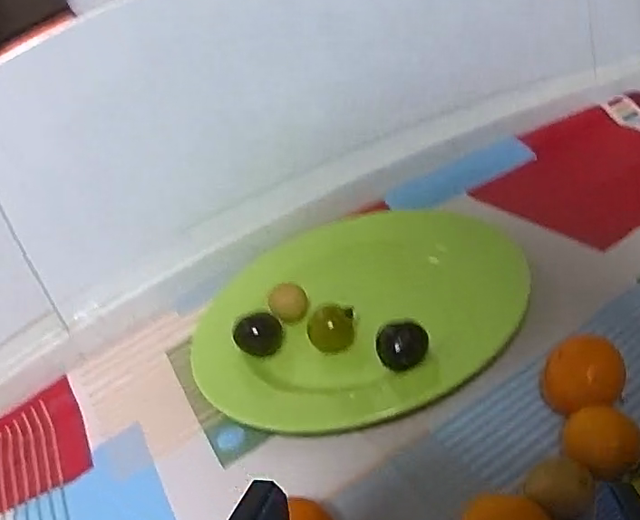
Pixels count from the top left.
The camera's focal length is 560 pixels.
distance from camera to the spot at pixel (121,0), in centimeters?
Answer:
33.7 centimeters
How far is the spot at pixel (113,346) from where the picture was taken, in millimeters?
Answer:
392 millimeters
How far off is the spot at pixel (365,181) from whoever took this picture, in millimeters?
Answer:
449 millimeters
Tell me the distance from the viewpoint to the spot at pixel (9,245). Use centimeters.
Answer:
35.3 centimeters
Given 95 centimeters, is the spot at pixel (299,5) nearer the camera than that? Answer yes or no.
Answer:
Yes
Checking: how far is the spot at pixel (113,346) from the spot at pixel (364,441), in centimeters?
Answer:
22.2 centimeters
